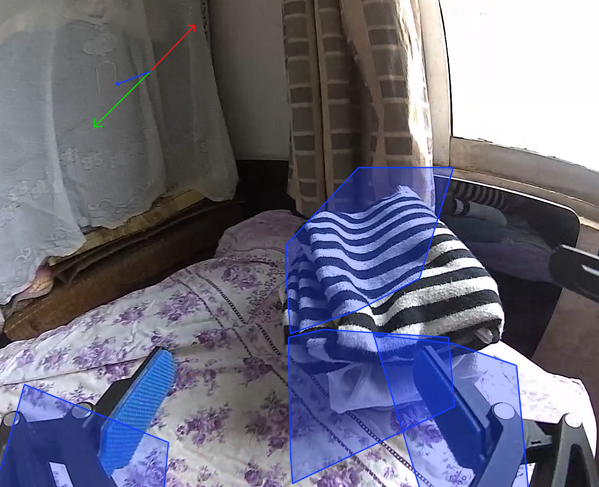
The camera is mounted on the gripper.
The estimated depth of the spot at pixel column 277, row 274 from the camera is 481mm.
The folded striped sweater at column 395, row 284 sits 257mm from the camera.
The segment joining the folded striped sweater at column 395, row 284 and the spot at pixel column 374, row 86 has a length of 305mm.
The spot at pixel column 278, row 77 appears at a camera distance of 659mm.
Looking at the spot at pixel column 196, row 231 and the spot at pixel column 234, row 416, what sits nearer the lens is the spot at pixel column 234, row 416.
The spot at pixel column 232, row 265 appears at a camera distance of 500mm.
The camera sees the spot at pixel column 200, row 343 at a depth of 362mm.
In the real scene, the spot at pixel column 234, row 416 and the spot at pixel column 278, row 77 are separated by 731mm, point to point.
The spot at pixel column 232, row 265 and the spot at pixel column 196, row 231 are 259mm apart.
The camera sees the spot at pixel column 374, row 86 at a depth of 382mm.
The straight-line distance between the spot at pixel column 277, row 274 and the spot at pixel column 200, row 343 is 175mm.
